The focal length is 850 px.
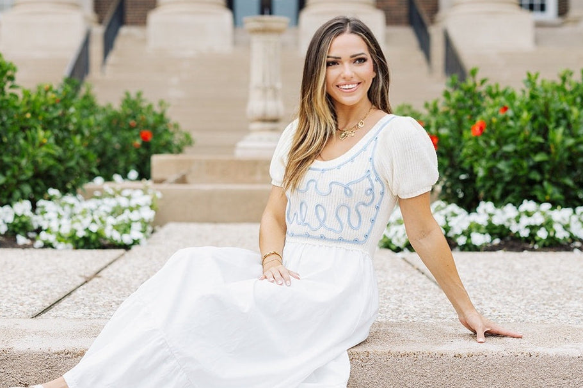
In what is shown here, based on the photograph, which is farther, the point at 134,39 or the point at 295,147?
the point at 134,39

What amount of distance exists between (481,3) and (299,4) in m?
5.78

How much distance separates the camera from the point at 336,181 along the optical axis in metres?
3.00

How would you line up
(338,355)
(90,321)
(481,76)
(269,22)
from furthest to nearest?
1. (481,76)
2. (269,22)
3. (90,321)
4. (338,355)

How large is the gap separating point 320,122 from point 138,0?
684 inches

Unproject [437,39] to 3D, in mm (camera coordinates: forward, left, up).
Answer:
(15578, -2662, 2829)

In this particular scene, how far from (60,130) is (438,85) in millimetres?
8665

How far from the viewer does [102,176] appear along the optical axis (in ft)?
28.1

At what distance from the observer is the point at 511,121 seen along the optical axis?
6.36 meters

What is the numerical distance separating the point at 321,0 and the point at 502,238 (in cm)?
1039

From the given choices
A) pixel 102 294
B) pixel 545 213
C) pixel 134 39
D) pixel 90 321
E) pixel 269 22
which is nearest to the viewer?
pixel 90 321

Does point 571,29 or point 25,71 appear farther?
point 571,29

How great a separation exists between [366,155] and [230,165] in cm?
578

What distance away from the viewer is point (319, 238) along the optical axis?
9.96ft

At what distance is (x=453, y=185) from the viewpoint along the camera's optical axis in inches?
270

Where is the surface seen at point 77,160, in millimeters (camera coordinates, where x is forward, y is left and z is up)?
(6824, 1733, 270)

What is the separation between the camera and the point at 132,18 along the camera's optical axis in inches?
771

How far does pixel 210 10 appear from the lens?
15.8m

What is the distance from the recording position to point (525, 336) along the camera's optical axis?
10.6 feet

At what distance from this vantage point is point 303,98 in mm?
3068

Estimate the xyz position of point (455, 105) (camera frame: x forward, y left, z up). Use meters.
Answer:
(7.06, -1.35, 0.73)

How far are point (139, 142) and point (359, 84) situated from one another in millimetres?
6401

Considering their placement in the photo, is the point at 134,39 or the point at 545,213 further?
the point at 134,39
